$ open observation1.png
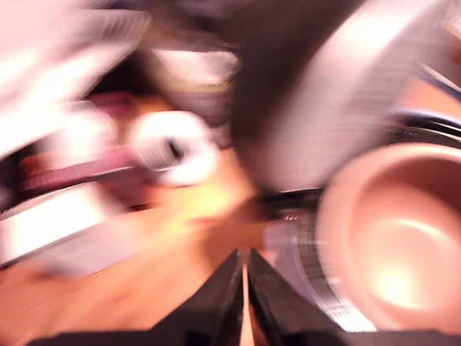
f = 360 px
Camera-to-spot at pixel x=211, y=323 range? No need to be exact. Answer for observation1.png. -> About 8 cm.
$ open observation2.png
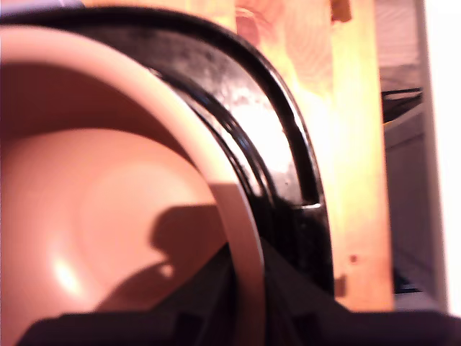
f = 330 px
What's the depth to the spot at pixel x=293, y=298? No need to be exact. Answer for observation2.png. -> About 8 cm.
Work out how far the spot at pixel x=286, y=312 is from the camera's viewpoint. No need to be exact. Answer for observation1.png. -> About 9 cm.
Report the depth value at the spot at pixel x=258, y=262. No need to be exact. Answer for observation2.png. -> About 11 cm.
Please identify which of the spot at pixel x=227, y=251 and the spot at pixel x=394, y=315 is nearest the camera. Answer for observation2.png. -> The spot at pixel x=394, y=315.
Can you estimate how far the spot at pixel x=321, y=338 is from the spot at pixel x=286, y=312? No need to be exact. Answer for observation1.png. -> About 3 cm.
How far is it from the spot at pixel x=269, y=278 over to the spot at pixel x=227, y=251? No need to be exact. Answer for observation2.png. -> About 2 cm.
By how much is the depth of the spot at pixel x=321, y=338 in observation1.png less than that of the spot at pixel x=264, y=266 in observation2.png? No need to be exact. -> 5 cm.
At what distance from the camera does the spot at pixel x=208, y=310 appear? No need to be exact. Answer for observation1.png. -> About 9 cm.
